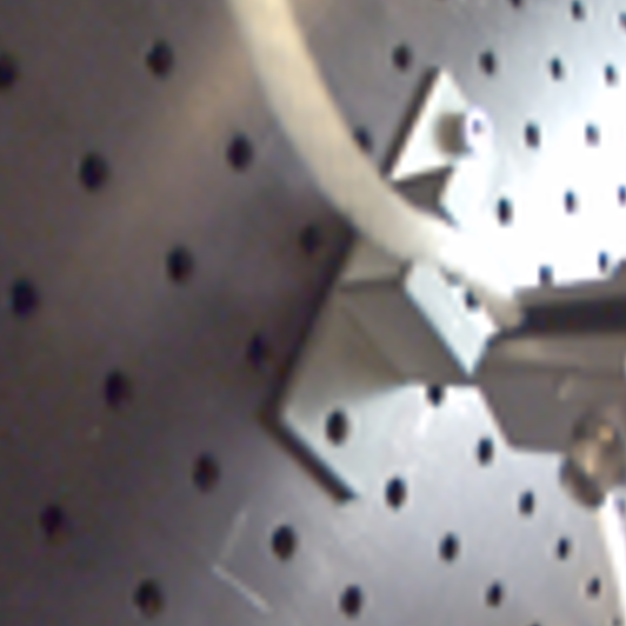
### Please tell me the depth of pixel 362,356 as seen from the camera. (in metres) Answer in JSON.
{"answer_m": 0.170}

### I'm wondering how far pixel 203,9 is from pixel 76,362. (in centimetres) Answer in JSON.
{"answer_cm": 6.5}

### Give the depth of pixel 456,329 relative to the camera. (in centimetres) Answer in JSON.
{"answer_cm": 15.4}

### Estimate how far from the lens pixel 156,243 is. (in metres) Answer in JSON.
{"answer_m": 0.146}

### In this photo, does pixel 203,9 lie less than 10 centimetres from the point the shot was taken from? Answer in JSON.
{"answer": false}

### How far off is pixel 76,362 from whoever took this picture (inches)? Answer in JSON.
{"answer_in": 5.4}

